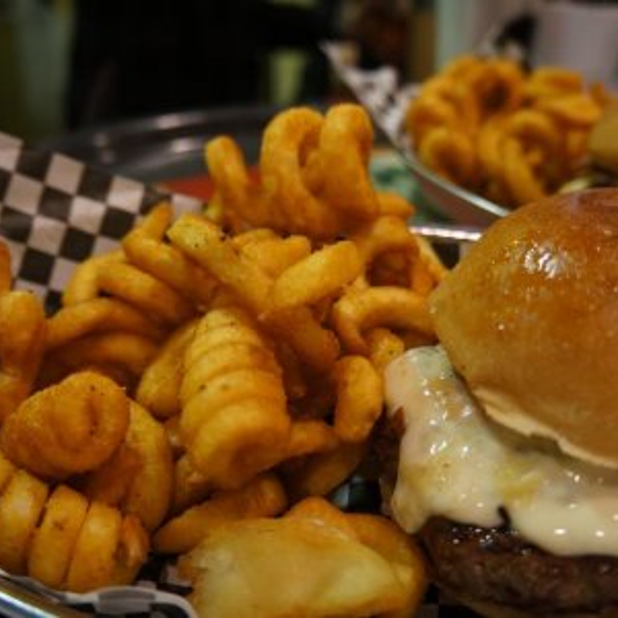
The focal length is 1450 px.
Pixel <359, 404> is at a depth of 38.3 cm.
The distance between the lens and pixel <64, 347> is 42.6 cm.
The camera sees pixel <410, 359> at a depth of 40.1 cm.
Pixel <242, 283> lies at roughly 38.9 cm from the camera.
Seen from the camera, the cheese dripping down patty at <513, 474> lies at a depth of 36.5 cm.
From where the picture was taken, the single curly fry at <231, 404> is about 35.8 cm away.
